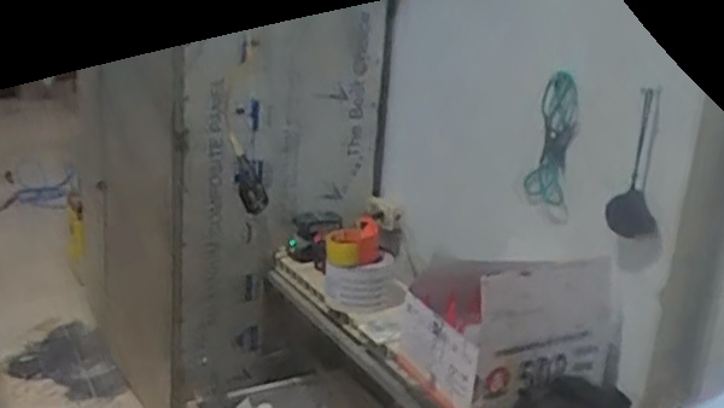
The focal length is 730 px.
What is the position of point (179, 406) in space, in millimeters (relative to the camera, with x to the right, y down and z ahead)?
(-459, 507, 1831)

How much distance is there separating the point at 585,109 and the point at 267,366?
1.090 m

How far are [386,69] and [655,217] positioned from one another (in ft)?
2.702

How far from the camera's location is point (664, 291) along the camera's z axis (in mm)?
1128

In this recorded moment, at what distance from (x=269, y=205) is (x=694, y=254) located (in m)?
0.912

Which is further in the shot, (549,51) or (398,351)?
(549,51)

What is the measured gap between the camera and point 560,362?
1.101 m

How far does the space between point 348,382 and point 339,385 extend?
2.5cm

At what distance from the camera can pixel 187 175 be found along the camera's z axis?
153.1 centimetres

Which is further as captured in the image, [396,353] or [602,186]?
[396,353]

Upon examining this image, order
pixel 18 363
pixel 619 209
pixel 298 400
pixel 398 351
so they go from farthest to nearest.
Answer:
pixel 18 363 > pixel 298 400 > pixel 398 351 > pixel 619 209

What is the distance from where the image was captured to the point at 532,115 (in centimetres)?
194.4

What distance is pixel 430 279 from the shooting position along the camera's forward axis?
1231 mm

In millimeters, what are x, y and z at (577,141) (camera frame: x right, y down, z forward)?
(354, -102, 1197)

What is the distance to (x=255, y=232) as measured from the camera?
173.1cm

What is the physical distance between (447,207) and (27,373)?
55.89 inches

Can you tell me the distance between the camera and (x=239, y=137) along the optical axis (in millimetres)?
1525

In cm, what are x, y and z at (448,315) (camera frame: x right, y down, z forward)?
(14.5, 18.7, 122.4)

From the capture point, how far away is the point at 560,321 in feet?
3.541

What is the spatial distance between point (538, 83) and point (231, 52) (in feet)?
3.004

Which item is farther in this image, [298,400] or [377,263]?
[298,400]

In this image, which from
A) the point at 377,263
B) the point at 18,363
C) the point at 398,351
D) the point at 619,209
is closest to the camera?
the point at 619,209

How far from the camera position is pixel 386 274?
151.7 centimetres
